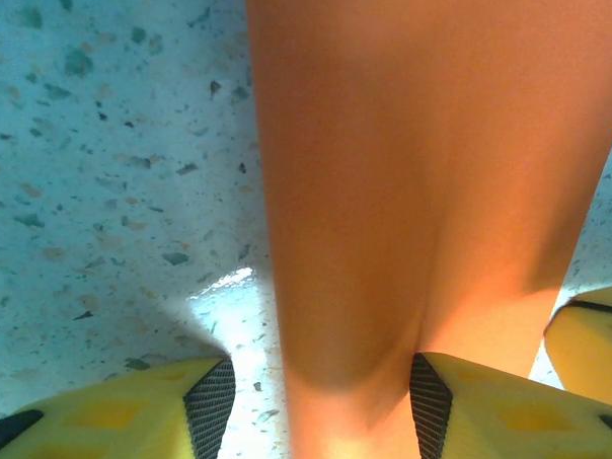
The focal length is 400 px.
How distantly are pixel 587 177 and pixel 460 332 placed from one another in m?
0.051

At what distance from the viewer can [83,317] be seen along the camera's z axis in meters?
0.074

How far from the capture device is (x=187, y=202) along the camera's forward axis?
0.228 feet

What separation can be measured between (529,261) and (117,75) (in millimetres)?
103

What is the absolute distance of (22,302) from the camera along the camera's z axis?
0.225 ft

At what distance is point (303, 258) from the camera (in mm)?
76

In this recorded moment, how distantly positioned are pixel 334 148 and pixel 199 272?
0.115 ft

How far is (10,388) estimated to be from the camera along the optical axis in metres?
0.076

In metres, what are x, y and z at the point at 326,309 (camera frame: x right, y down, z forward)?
(0.004, 0.016, 0.081)

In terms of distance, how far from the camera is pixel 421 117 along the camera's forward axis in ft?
0.231

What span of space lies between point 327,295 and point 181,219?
0.105 ft

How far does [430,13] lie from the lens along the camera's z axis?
63mm

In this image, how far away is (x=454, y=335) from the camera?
0.104m

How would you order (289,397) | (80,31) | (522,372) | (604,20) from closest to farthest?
(80,31)
(604,20)
(289,397)
(522,372)

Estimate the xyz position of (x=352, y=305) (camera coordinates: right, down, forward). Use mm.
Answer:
(10, 16, 82)

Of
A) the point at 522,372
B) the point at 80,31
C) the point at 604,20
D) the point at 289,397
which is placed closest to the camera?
the point at 80,31

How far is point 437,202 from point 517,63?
0.030 meters

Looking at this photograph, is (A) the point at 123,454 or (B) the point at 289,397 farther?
(B) the point at 289,397

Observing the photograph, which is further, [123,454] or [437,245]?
[437,245]

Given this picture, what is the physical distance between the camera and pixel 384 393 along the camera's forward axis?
98 millimetres

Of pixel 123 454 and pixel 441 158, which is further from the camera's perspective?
pixel 441 158

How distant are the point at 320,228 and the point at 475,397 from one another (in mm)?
40

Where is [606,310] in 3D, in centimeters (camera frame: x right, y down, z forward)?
(7.5, 2.0, 9.6)
